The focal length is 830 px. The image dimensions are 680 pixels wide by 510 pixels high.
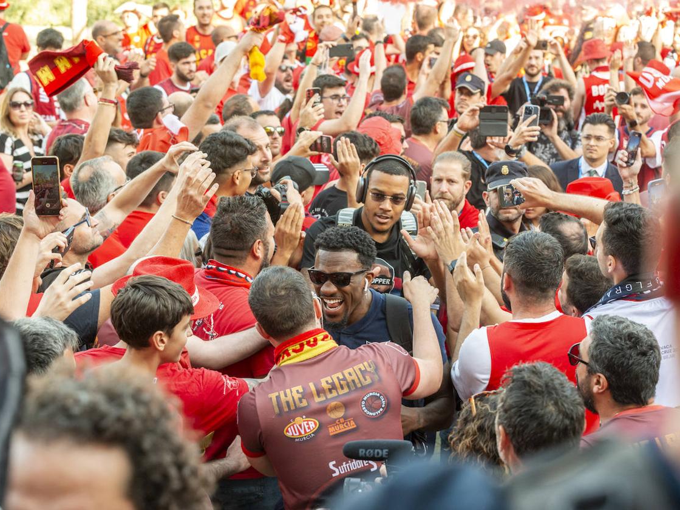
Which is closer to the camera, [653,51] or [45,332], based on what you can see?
[45,332]

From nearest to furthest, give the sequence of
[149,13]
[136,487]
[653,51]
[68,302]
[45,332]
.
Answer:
[136,487], [45,332], [68,302], [653,51], [149,13]

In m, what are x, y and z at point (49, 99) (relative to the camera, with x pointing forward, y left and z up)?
(9.48, 3.31, 1.77)

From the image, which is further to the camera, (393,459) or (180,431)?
(393,459)

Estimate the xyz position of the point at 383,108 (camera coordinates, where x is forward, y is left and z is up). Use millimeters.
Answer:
(9909, -516, 1737)

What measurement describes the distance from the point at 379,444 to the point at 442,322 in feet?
8.76

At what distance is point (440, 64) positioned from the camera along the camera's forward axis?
9.83 metres

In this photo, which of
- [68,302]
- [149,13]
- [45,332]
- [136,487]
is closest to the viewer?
[136,487]

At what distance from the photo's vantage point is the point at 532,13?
13.6m

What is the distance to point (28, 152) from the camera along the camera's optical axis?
7.32 m

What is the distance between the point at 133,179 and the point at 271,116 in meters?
3.06

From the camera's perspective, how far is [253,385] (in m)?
3.50

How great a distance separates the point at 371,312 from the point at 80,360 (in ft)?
4.85

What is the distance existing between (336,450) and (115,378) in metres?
1.99

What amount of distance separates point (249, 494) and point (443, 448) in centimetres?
129

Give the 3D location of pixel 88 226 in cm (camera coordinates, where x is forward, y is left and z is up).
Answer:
(446, 135, 15)

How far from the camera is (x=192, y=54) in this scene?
383 inches

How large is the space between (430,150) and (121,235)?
3657mm

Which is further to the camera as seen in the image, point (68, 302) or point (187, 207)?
point (187, 207)

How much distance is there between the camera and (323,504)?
313 cm

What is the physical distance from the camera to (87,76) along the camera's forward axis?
9.91m

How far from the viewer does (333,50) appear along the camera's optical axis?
10.5m

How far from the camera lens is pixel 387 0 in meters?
15.4
